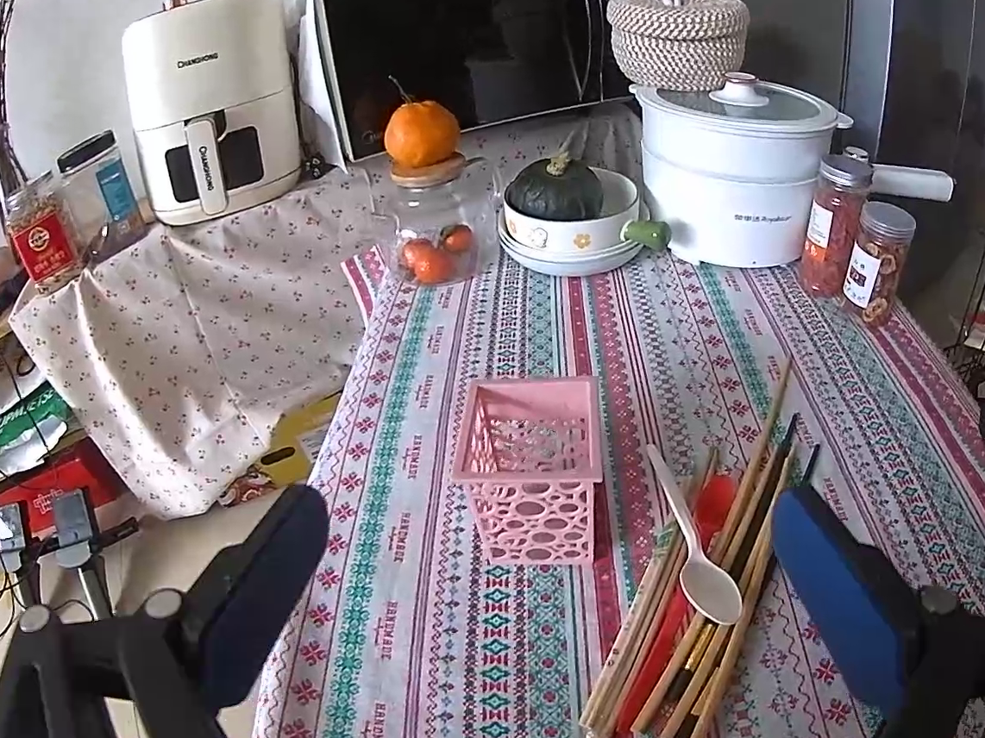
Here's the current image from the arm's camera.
gripper opening for the green squash at column 559, row 187	100 mm
measured depth of the green squash at column 559, row 187	538 mm
camera range to the pink lattice basket at column 535, row 498	273 mm
